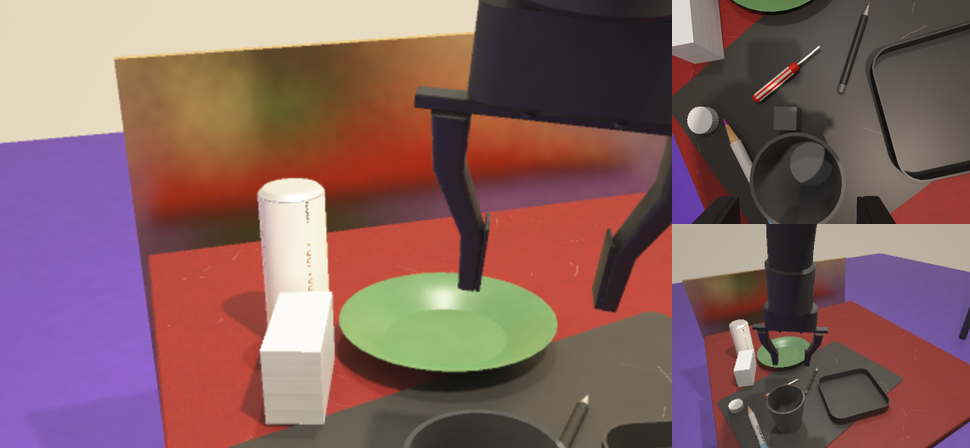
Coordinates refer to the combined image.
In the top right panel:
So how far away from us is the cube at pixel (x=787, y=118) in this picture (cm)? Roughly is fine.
24 cm
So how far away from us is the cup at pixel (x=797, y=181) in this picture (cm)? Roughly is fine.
25 cm
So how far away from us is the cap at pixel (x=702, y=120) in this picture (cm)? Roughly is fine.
26 cm
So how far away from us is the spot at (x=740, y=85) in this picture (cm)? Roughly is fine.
27 cm
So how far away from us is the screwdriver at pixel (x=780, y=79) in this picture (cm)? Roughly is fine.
25 cm
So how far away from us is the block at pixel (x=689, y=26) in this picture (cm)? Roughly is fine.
22 cm
